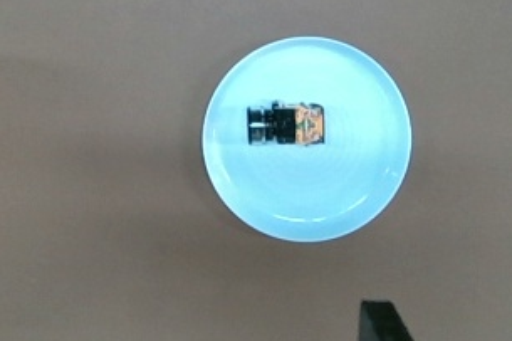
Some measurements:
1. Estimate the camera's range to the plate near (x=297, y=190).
59.5 cm.
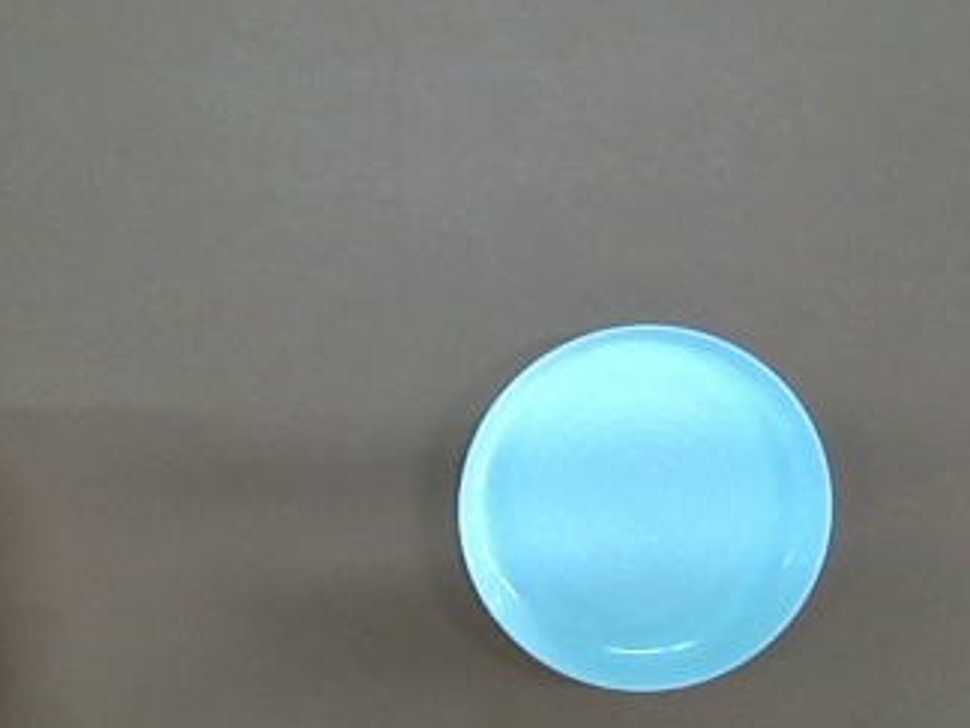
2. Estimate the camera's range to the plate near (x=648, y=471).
58.5 cm.
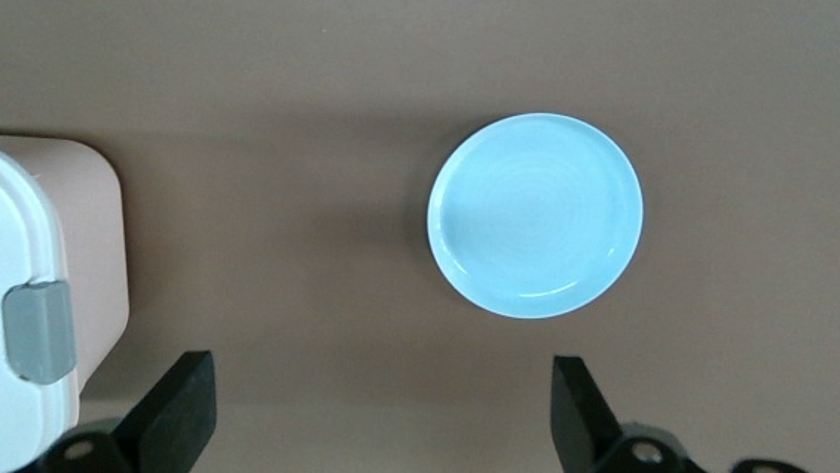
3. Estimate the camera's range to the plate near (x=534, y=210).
50.4 cm.
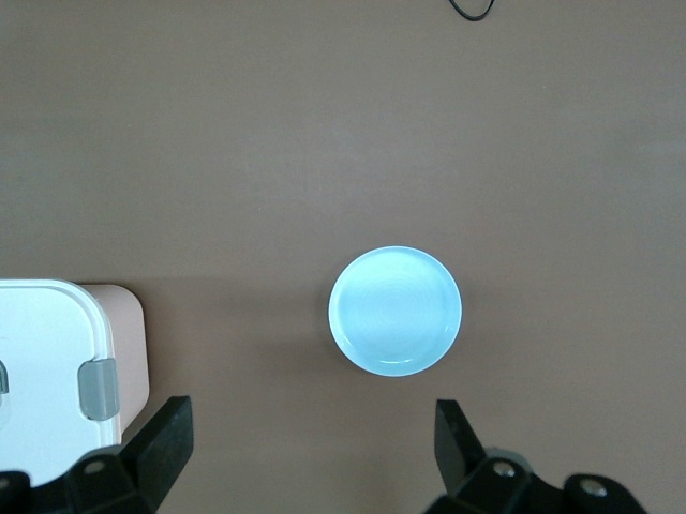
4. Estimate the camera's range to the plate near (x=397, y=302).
58.9 cm.
